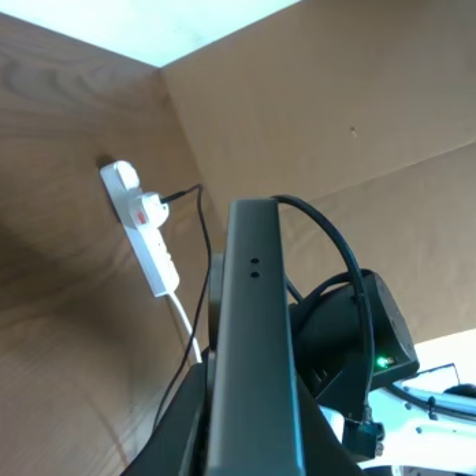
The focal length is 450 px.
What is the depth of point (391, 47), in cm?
90.9
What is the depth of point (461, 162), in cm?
93.4
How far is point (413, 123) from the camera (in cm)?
93.4
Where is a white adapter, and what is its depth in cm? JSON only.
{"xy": [142, 214], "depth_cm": 62.5}
